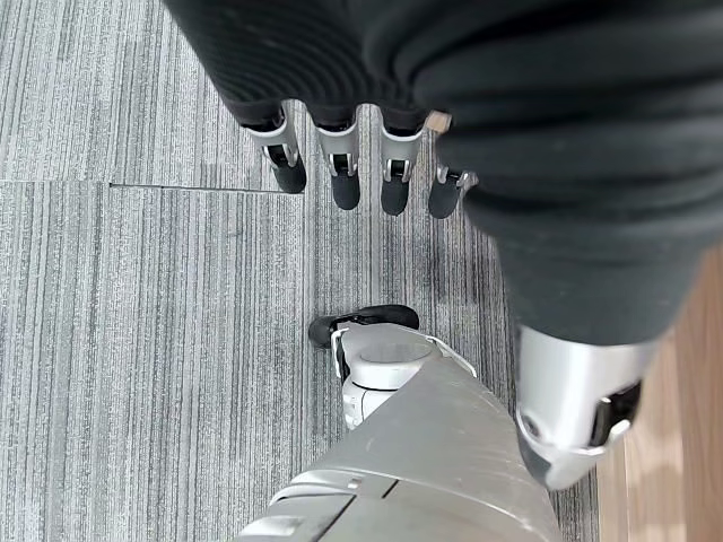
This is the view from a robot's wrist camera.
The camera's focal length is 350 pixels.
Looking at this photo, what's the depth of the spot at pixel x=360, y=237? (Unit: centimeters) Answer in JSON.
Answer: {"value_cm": 60.6}
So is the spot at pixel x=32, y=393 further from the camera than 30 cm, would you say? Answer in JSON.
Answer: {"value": true}
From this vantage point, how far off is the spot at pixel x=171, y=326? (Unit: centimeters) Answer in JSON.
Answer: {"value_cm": 56.1}
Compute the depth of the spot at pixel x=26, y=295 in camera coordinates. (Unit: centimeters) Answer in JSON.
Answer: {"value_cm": 54.4}
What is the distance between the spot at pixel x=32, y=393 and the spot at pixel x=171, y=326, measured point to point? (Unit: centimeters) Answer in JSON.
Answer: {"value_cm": 21.9}
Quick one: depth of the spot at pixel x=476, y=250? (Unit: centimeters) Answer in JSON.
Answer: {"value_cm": 62.6}
